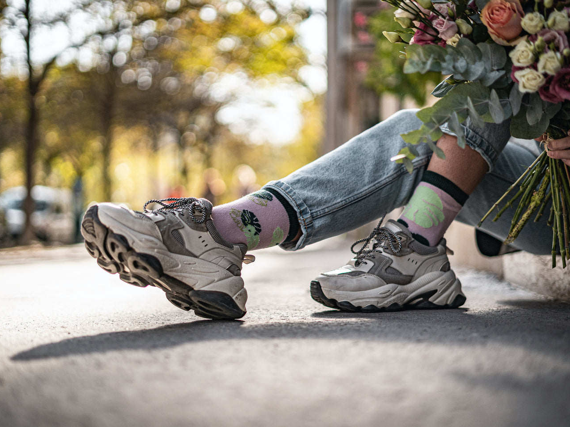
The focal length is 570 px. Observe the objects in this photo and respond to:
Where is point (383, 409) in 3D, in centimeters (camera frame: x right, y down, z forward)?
(14, 28, 81)

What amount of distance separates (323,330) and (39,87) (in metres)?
10.8

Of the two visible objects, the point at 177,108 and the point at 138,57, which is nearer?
the point at 138,57

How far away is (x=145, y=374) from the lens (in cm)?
98

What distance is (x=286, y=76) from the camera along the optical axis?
17.7 metres

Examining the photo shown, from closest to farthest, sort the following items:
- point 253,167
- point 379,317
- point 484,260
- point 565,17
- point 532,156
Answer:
point 565,17 < point 379,317 < point 532,156 < point 484,260 < point 253,167

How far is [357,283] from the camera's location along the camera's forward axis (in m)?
1.69

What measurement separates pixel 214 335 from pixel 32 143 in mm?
10775

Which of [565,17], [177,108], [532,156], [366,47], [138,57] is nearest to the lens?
[565,17]

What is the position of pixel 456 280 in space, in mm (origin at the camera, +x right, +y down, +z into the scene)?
(545, 213, 1823)

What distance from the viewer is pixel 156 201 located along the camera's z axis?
1519mm

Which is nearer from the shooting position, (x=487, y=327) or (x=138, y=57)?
(x=487, y=327)

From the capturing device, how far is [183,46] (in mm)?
14706

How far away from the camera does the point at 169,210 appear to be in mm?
1558

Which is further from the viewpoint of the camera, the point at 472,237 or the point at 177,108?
the point at 177,108

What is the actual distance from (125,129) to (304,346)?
20.9 m

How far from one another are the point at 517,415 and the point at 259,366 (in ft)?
1.44

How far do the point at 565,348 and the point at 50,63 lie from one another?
11.3 meters

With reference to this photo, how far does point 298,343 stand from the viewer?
1209 millimetres

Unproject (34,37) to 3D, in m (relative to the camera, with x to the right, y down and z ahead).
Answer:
(-4.61, -3.25, 10.44)

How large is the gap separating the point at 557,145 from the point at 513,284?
1.39 m

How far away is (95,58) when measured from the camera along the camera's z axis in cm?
1460

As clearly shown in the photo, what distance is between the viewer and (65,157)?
2626 cm
